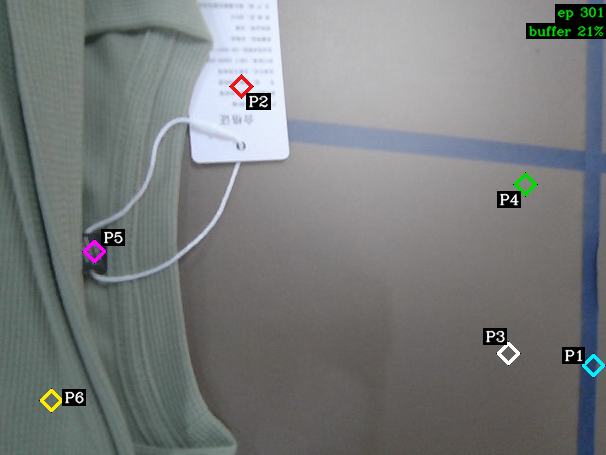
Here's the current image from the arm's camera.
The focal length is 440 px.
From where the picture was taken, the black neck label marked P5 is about sixteen centimetres away.
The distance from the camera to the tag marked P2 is eighteen centimetres.
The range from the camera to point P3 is twenty centimetres.
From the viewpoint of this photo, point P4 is twenty-one centimetres away.
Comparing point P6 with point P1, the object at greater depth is point P1.
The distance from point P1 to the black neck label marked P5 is twenty-three centimetres.
